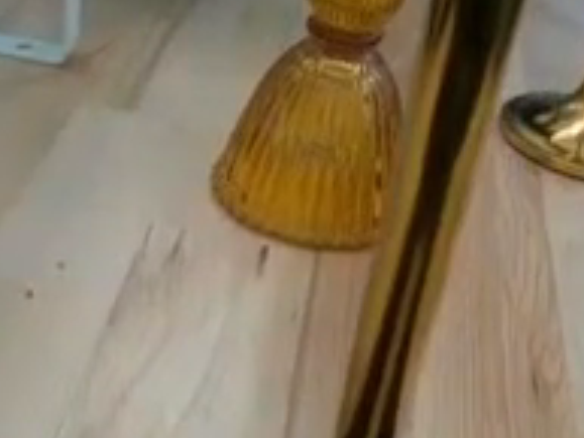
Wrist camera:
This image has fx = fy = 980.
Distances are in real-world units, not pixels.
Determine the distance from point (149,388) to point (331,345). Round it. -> 6 centimeters
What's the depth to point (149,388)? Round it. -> 26 centimeters
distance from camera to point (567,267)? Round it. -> 34 centimeters
